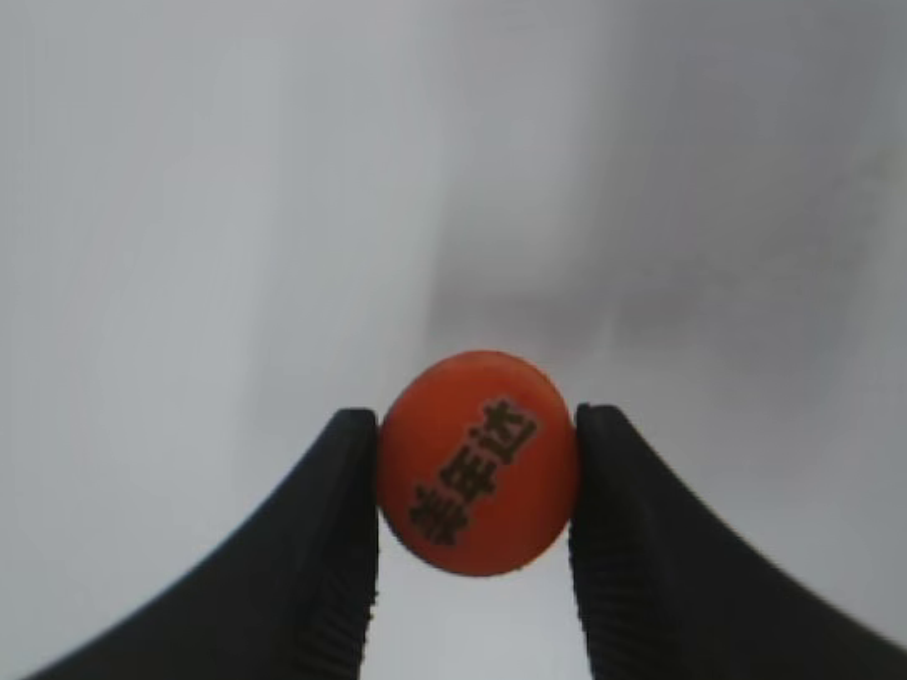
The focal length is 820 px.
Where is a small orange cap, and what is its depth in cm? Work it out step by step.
Location: (476, 462)
Endpoints: (477, 352), (477, 577)
Apparent span = 577 - 352 = 225 px
Actual span ~ 3.1 cm
Distance from the camera = focal length * actual span / apparent span = 820 * 3.1 / 225 = 11.3 cm
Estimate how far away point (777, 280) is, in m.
0.15
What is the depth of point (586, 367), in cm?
15.4
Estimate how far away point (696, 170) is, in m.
0.15
